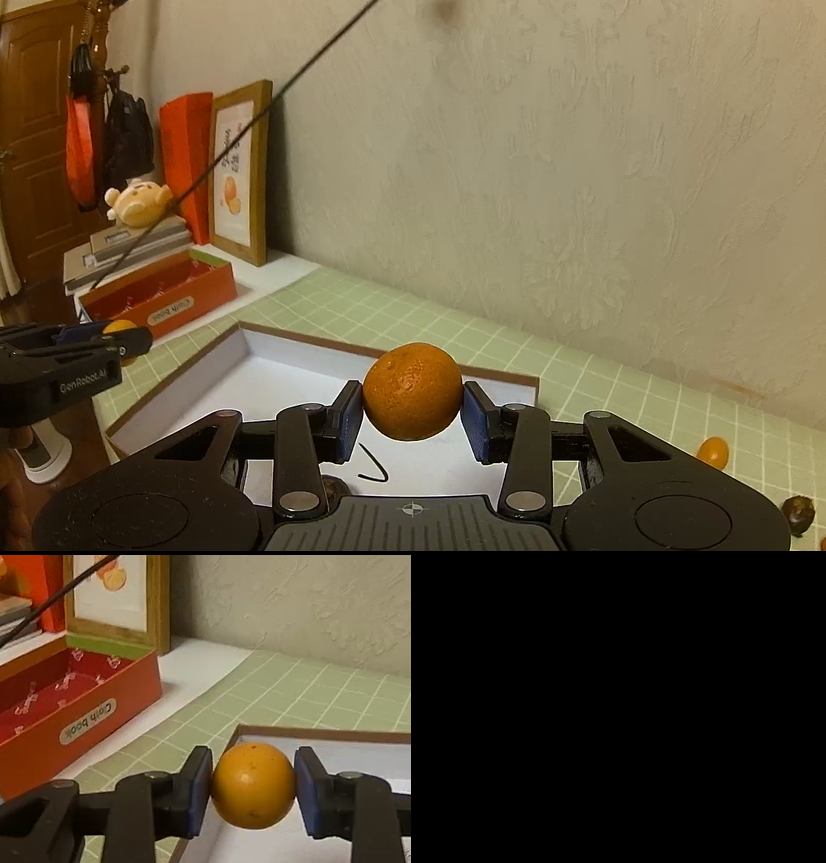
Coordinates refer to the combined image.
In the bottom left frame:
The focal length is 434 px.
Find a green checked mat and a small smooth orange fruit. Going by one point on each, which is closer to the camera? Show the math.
Green checked mat: pixel (382, 696), depth ~ 46.5 cm
Small smooth orange fruit: pixel (254, 786), depth ~ 13.7 cm
Comparison: 13.7 < 46.5
Closer: small smooth orange fruit
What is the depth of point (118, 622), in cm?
65.5
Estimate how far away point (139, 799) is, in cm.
9.1
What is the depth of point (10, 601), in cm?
72.6
